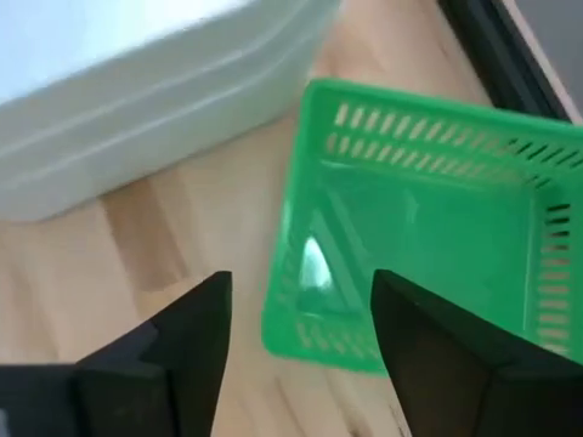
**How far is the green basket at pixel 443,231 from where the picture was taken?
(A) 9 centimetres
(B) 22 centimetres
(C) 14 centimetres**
(B)

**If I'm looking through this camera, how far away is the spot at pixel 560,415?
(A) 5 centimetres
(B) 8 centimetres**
(A)

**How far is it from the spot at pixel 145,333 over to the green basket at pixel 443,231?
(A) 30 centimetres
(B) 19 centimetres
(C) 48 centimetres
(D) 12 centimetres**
(B)

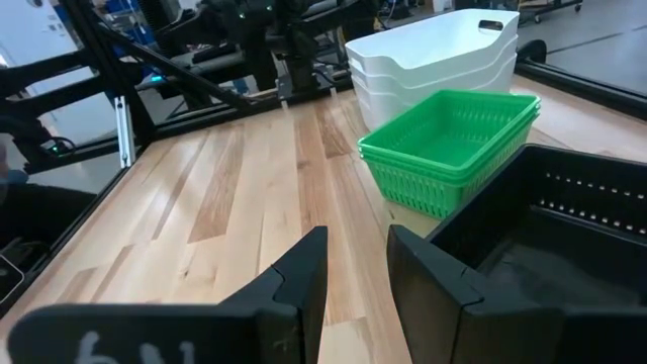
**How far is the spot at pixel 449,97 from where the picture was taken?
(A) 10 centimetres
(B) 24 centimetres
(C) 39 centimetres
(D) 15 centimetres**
(C)

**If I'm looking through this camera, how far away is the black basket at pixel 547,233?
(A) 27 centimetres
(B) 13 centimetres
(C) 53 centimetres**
(A)

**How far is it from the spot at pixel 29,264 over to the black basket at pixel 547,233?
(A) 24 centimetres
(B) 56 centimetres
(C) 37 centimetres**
(B)

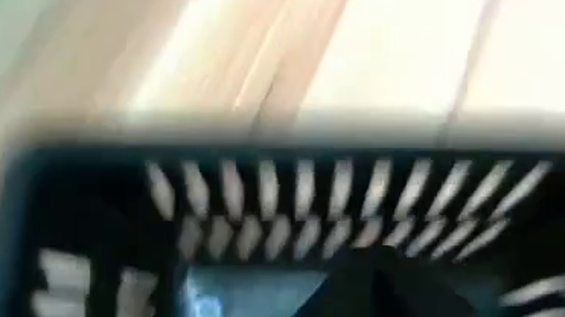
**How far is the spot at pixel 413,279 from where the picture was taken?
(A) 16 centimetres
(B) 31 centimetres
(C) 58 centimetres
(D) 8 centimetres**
(D)

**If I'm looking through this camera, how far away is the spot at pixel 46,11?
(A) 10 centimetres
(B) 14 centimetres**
(B)

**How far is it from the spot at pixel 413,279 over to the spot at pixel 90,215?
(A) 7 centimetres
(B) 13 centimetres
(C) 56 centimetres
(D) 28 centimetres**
(A)

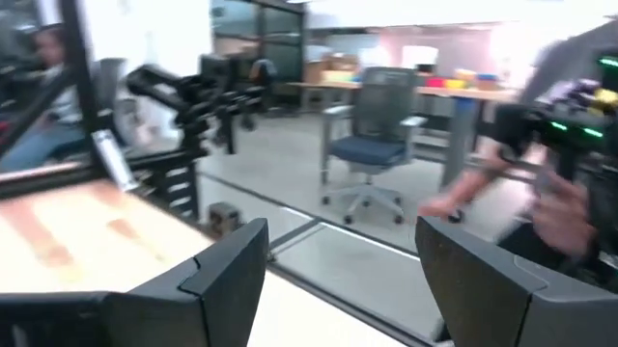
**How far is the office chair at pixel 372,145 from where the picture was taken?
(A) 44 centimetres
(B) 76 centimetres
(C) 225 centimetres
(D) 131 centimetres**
(C)

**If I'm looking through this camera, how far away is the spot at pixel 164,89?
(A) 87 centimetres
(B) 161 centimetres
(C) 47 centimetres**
(A)

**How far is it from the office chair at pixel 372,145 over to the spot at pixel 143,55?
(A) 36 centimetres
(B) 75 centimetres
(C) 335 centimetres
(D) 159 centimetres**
(C)

